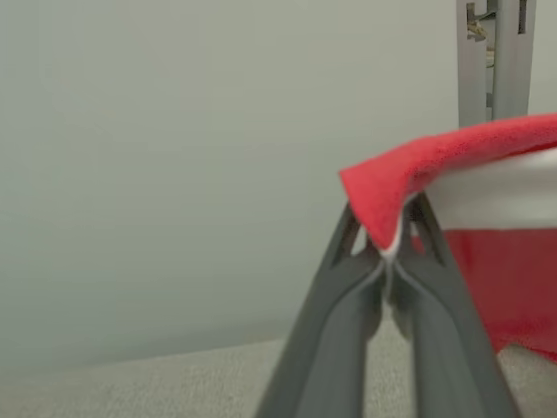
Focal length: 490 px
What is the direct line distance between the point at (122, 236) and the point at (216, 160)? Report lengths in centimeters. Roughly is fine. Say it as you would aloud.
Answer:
Fourteen centimetres
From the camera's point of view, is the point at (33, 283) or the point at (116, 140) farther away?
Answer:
The point at (33, 283)
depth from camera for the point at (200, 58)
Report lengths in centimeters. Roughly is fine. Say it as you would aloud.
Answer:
Forty-six centimetres
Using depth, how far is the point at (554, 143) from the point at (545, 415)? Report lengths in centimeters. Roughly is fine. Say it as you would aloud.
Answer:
Twenty centimetres
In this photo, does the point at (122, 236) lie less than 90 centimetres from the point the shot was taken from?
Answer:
Yes
